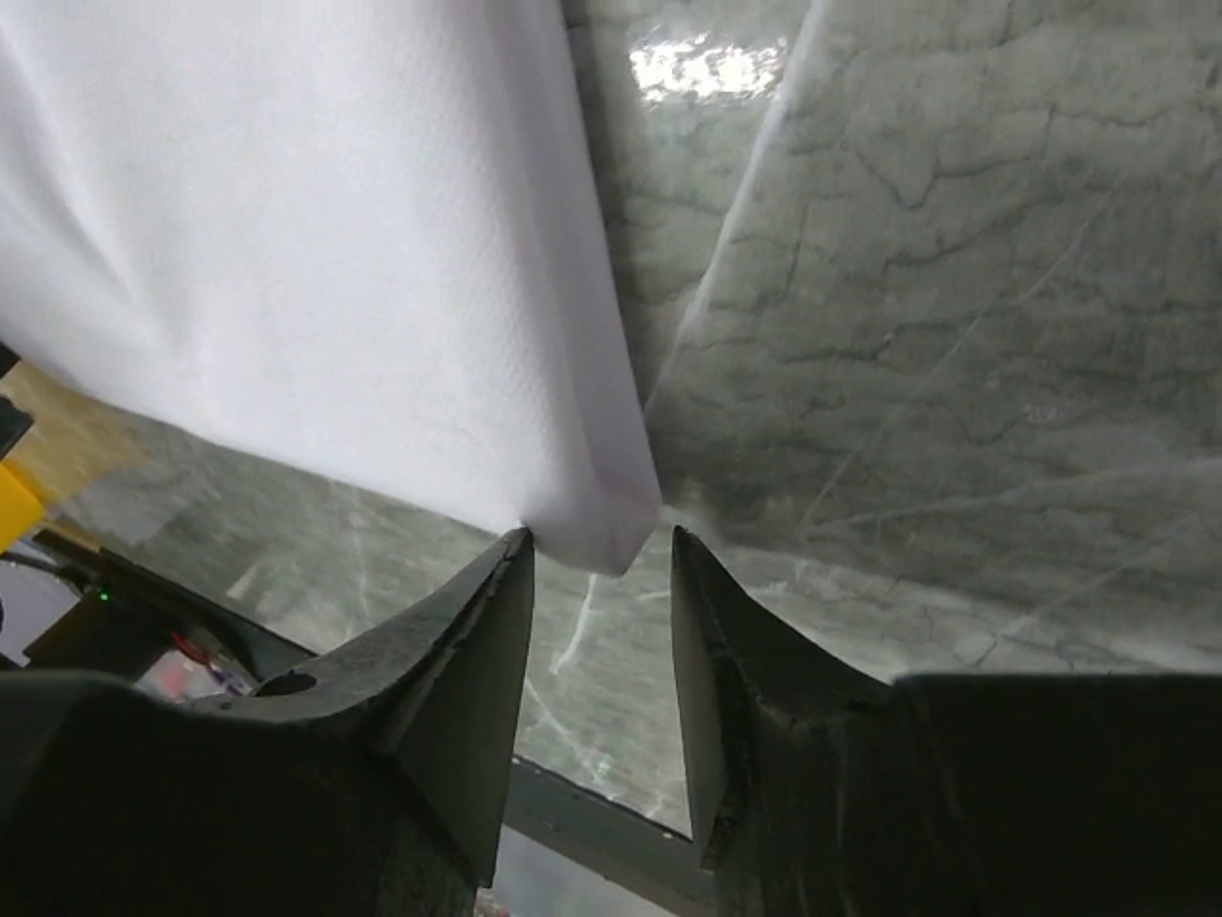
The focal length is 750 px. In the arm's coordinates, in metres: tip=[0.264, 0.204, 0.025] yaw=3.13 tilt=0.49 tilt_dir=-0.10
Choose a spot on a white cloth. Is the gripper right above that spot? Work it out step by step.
White cloth: at (302, 228)
Going straight down, the gripper lands at: (599, 548)
Gap right in the picture ≈ -0.060 m
Gap up in the picture ≈ 0.053 m
Picture right, in the arm's axes = (cos(yaw), sin(yaw)) = (cos(3.13), sin(3.13)) = (-1.000, 0.012)
Picture up, in the arm's axes = (-sin(yaw), cos(yaw)) = (-0.012, -1.000)
Move = gap right * picture right + gap up * picture up = -0.060 * (-1.000, 0.012) + 0.053 * (-0.012, -1.000) = (0.059, -0.054) m
New position = tip + move = (0.264, 0.204) + (0.059, -0.054) = (0.323, 0.150) m
Distance to move = sqrt(0.059^2 + (-0.054)^2) = 0.080 m
Lined up (within 0.02 m)? 0.080 >= 0.02, so no
